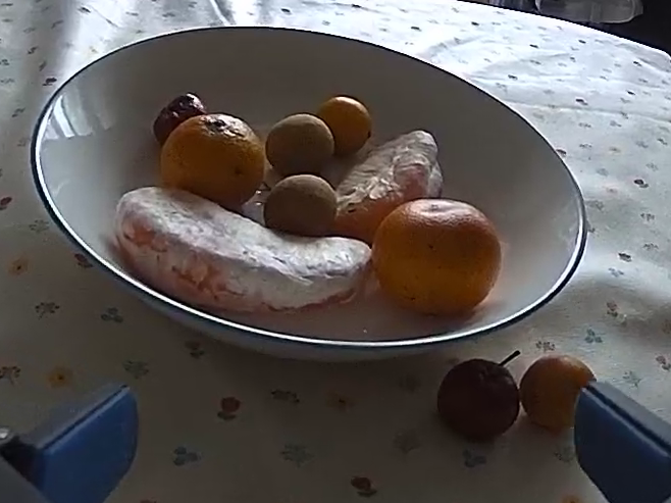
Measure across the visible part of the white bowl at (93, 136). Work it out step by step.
True span ≈ 19.6 cm
Opposite edges: (33, 143), (582, 248)
Apparent span = √((582 - 33)² + (248 - 143)²) = 559 px
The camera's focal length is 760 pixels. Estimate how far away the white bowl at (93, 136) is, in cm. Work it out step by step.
Distance from the camera = focal length × true span / apparent span = 760 × 19.6 / 559 = 26.6 cm
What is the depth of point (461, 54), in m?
0.478
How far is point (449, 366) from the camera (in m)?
0.251
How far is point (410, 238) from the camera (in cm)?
24.6
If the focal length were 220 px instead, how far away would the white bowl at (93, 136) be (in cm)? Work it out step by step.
Distance from the camera = focal length × true span / apparent span = 220 × 19.6 / 559 = 7.7 cm
